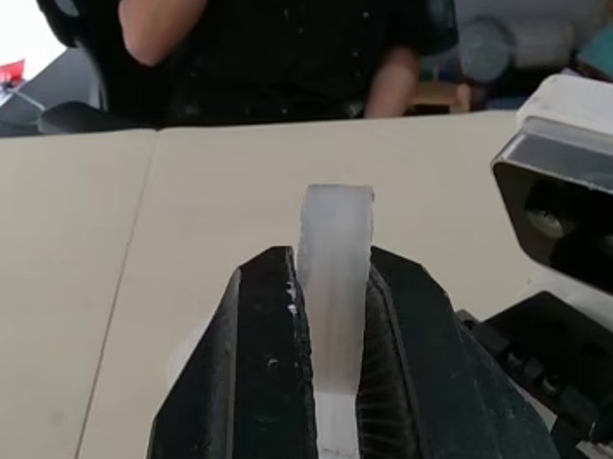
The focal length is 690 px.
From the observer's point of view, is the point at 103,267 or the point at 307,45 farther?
the point at 307,45

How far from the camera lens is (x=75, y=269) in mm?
470

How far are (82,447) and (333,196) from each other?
301mm

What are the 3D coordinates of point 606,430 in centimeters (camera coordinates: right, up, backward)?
(6.9, -4.7, -16.4)

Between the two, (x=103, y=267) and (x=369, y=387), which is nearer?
(x=369, y=387)

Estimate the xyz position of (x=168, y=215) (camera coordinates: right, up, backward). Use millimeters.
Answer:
(-108, 11, -531)

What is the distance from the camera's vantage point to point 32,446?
343 mm

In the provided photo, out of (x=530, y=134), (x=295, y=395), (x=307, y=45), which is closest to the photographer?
(x=295, y=395)

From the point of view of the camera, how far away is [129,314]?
430 millimetres

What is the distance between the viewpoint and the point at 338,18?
3.018ft

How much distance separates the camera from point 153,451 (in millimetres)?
64

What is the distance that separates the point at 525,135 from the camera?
163 millimetres

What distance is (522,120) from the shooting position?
0.545 feet

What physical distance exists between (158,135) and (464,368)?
2.040 feet

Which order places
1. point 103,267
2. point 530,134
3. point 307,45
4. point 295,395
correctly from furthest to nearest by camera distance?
point 307,45, point 103,267, point 530,134, point 295,395

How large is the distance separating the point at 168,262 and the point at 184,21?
0.49 metres

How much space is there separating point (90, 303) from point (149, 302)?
39 millimetres

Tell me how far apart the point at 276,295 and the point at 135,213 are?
0.47 metres

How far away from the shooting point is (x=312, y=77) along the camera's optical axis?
3.138 feet

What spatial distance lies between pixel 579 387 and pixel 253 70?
0.82m

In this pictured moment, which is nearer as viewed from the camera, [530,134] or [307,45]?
[530,134]

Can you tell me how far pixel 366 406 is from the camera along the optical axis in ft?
0.27

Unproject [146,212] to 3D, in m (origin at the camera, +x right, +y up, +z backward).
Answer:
(-0.127, 0.014, -0.533)
